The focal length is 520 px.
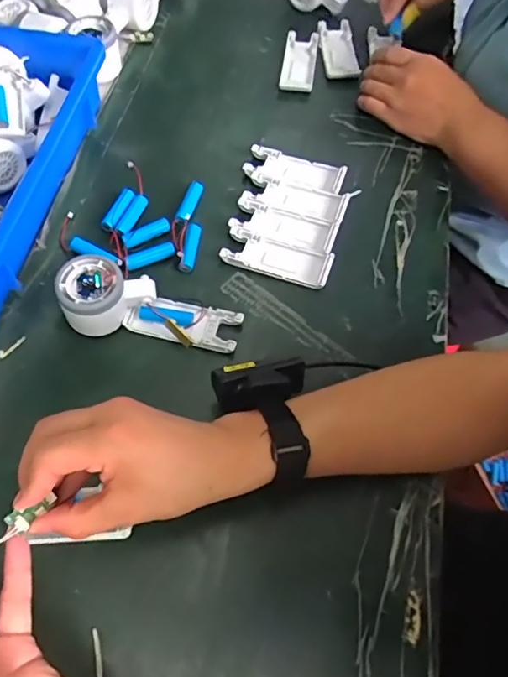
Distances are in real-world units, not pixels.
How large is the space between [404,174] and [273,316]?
0.23 metres

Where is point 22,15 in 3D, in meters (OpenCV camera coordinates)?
(-0.281, -0.392, 0.610)

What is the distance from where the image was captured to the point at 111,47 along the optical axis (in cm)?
62.6

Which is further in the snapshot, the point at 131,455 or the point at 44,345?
the point at 44,345

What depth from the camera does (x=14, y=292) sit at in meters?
0.48

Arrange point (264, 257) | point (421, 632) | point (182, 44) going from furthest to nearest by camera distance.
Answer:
point (182, 44) → point (264, 257) → point (421, 632)

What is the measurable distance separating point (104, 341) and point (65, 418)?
16.2 centimetres

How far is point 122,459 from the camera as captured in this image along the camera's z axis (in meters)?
0.30

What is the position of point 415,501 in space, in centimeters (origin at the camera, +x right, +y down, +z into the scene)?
(12.4, 12.7, 41.7)

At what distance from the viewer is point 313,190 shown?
0.56 m

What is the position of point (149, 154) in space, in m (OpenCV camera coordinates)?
(-0.118, -0.207, 0.579)

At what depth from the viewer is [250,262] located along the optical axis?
1.679ft

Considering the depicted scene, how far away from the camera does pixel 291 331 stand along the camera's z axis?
48.3 centimetres

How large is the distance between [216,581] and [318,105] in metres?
0.55

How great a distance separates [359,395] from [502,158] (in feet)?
0.98

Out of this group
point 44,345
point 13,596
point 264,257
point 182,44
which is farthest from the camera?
point 182,44

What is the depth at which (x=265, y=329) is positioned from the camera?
1.586 ft

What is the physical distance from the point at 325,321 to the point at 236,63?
397 millimetres

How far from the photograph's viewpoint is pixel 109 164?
1.844 feet

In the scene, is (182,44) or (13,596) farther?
(182,44)

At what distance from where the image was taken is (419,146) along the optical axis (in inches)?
23.61

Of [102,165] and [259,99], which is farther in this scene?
[259,99]

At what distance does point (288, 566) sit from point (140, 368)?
0.676 ft
